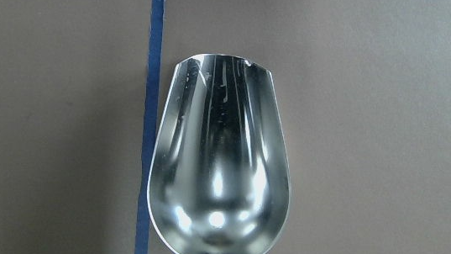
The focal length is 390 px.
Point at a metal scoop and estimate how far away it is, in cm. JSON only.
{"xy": [218, 166], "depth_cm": 27.9}
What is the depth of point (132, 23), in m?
0.30
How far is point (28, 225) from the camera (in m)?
0.30
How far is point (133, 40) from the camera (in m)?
0.30
